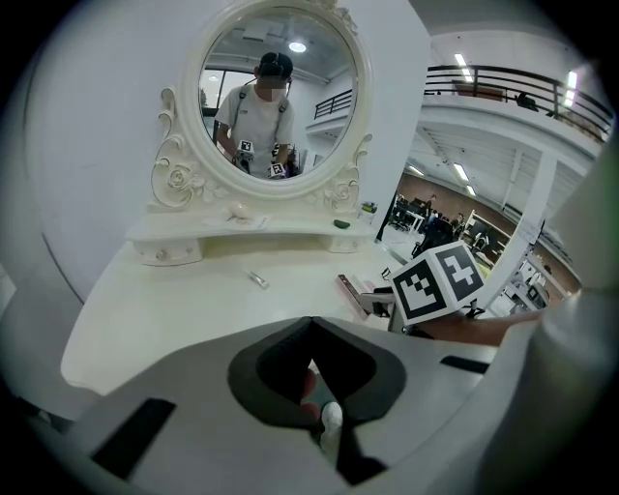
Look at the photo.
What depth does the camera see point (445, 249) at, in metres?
About 0.117 metres from the camera.
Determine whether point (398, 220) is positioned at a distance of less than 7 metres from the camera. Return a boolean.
True
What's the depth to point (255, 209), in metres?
Depth: 0.413 metres.
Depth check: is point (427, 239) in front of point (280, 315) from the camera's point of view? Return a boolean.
False
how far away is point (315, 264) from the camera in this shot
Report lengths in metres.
0.420 metres or so.
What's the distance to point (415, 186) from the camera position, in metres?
The depth is 4.279 metres.
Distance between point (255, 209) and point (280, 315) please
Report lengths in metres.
Looks like 0.305 metres.
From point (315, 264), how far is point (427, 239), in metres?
Roughly 2.850 metres in a straight line.
